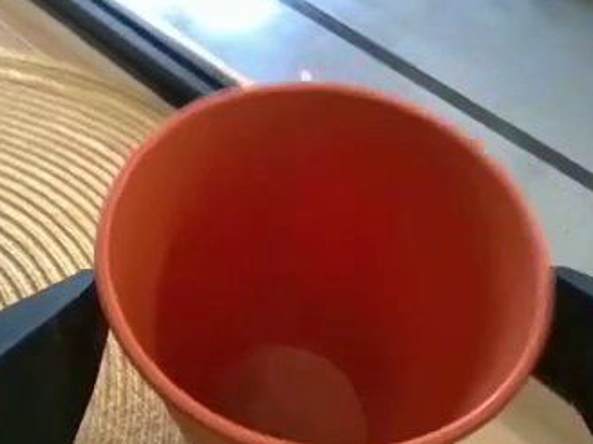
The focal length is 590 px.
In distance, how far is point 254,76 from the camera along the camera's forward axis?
164.5cm

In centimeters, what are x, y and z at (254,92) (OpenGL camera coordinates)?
(-0.8, 2.5, -11.3)

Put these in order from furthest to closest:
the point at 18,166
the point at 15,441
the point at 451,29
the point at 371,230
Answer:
1. the point at 451,29
2. the point at 18,166
3. the point at 371,230
4. the point at 15,441

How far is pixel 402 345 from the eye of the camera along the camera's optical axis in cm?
14.6

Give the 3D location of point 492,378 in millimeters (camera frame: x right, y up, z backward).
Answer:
(32, -25, -98)

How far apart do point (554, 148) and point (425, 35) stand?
57.0cm

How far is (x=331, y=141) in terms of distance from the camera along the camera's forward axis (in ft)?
0.407

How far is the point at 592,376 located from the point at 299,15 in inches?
75.45

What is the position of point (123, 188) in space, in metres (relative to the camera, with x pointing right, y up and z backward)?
(-0.029, 0.006, -0.097)

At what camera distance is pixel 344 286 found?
0.505ft

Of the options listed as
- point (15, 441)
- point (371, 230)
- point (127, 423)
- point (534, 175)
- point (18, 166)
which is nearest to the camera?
point (15, 441)

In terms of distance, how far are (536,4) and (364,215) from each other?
235.0 centimetres

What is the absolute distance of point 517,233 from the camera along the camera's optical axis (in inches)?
4.13

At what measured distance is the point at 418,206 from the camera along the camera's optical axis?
0.126m

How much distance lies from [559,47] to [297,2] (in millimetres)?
909

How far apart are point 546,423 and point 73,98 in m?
0.238

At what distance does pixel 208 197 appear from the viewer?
0.124m

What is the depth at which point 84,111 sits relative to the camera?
0.266m

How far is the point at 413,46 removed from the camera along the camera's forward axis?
73.56 inches

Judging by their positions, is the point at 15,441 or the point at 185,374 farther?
the point at 185,374

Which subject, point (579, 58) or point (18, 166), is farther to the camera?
point (579, 58)

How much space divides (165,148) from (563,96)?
1.952 m

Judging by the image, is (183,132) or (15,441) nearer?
(15,441)
